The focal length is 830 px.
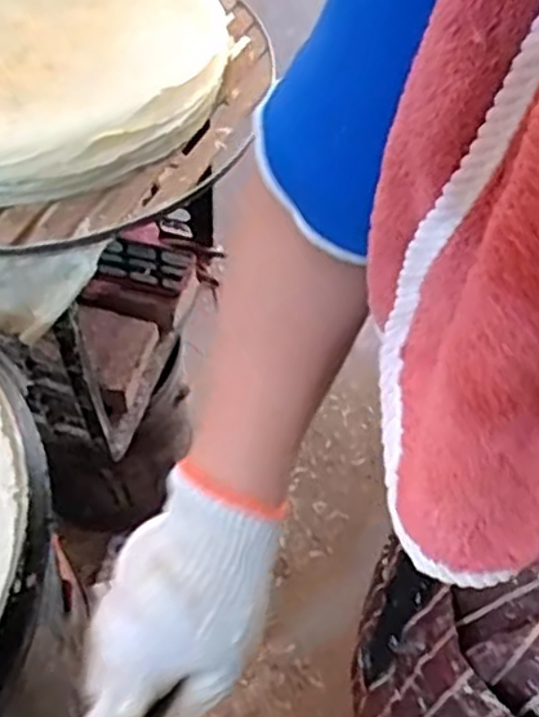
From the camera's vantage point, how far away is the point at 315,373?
1.365 feet

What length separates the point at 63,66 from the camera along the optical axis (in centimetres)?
79.9

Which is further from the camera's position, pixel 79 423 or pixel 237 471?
pixel 79 423

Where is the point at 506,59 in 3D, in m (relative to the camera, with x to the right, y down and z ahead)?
(0.066, -0.083, 0.224)

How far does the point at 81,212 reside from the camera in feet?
2.343

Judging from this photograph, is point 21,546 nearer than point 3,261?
Yes

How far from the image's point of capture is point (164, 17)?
888 mm

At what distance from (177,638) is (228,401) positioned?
0.371 feet

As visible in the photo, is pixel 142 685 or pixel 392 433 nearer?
pixel 392 433

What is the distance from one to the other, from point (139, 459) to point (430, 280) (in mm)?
1006

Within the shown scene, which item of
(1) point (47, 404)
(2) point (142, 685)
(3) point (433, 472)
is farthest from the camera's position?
(1) point (47, 404)

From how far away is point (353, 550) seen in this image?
143.7 centimetres

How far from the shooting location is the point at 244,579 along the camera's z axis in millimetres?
407

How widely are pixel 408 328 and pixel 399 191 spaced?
0.170 feet

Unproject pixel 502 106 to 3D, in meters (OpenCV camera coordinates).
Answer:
(0.066, -0.071, 0.229)

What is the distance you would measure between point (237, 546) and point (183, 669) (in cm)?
6.2

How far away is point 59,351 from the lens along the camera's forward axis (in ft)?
2.892

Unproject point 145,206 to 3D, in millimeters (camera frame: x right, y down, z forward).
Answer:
(-107, -131, 720)

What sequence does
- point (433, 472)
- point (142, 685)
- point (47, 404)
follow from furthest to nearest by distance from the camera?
1. point (47, 404)
2. point (142, 685)
3. point (433, 472)

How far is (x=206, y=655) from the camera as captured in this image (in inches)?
15.88

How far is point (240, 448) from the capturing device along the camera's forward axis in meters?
0.416

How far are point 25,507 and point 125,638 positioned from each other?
14.7 cm

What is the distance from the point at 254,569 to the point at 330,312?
13.0cm
